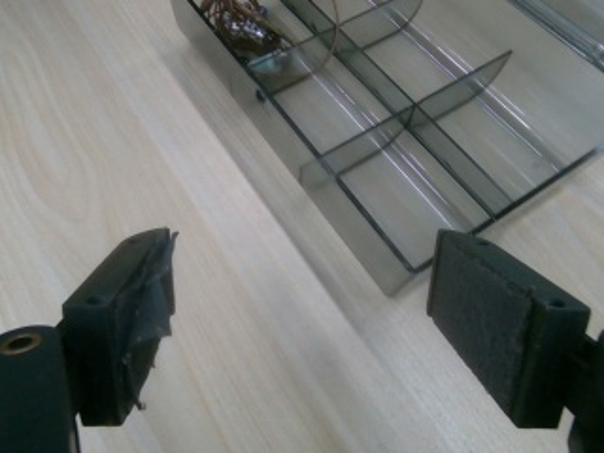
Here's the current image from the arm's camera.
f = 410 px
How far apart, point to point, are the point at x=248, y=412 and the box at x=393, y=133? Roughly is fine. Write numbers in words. One hundred thirty-six millimetres.
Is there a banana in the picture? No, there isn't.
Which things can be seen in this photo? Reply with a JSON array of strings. ["black gripper fingers", "transparent grey compartment organizer", "tangled brownish items", "light wood-grain surface"]
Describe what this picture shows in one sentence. Two black gripper fingers are held open above a pale wood-grain surface, with a clear grey divided organizer holding some tangled brownish items in one compartment.
